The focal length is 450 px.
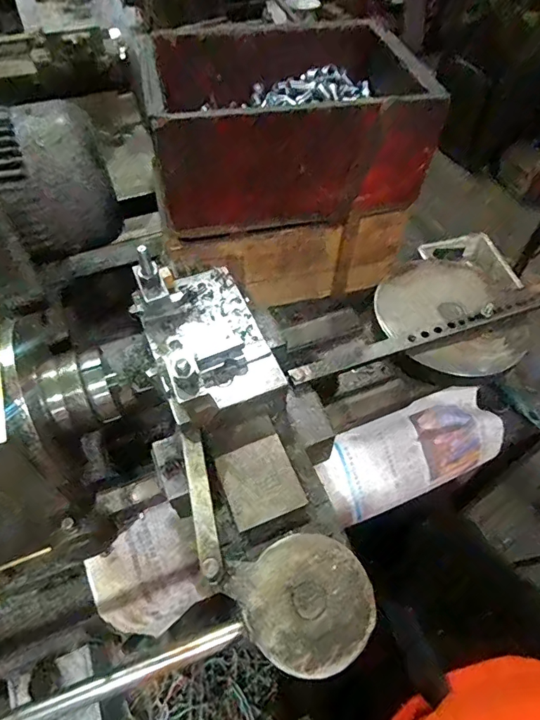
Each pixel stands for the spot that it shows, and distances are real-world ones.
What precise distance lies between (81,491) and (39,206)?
1.160 ft

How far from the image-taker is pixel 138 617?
1.753 ft

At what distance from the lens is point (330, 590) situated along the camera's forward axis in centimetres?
36.4

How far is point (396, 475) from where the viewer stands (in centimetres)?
58.2

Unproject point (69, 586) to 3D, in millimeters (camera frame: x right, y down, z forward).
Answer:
(-232, 263, 527)

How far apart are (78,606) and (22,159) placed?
532 millimetres

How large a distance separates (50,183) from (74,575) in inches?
18.38

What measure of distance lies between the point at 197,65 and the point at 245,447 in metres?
0.543

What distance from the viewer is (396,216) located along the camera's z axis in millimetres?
654

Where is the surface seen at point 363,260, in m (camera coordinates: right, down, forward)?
(0.146, -0.156, 0.713)

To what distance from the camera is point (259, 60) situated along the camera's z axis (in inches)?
25.98

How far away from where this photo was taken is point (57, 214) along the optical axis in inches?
22.72

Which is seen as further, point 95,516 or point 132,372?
point 132,372

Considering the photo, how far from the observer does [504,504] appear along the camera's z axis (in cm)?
131.4

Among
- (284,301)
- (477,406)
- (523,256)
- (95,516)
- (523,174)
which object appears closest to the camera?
(95,516)

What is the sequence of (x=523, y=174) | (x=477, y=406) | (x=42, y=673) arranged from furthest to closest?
(x=523, y=174)
(x=477, y=406)
(x=42, y=673)

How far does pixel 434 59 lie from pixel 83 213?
221.1cm

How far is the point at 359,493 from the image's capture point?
0.571 meters

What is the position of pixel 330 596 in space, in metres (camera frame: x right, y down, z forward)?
(0.048, 0.188, 0.361)

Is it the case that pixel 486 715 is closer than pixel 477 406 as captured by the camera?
Yes

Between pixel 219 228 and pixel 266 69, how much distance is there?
26.6 centimetres

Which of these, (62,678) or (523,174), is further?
(523,174)

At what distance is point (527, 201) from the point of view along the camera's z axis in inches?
94.07
